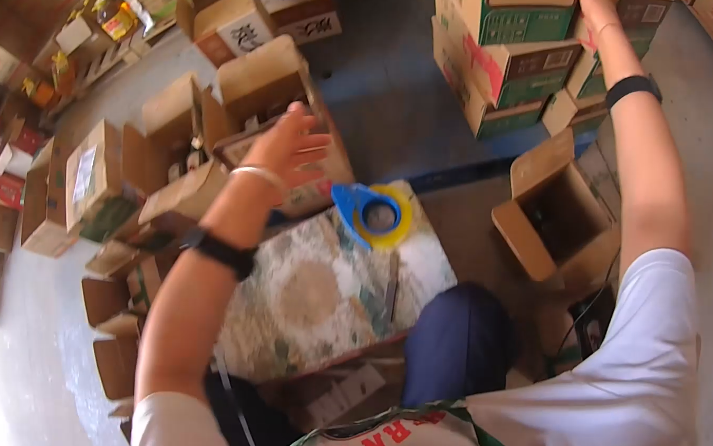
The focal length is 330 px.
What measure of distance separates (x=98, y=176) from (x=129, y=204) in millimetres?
101

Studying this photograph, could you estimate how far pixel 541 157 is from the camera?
538 mm

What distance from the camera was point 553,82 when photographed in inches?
22.08

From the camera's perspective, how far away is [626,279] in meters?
0.202

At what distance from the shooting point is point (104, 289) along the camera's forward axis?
0.698 metres

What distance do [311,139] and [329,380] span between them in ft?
2.250

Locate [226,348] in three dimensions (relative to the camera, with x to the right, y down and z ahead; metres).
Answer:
(-0.300, 0.296, 0.678)

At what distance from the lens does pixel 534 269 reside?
1.658 ft

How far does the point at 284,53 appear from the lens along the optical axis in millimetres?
537

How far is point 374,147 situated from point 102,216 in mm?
699

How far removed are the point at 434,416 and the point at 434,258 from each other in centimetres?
40.3

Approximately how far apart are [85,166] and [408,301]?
810mm

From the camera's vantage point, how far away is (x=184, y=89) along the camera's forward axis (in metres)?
0.581

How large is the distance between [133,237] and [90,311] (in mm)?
249

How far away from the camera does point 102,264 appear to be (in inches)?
26.21

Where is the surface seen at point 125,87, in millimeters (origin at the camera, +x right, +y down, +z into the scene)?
(-1334, -795, 1418)

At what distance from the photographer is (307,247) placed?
0.705 m

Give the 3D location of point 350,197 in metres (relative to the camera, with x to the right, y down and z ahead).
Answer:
(-0.013, -0.052, 0.658)
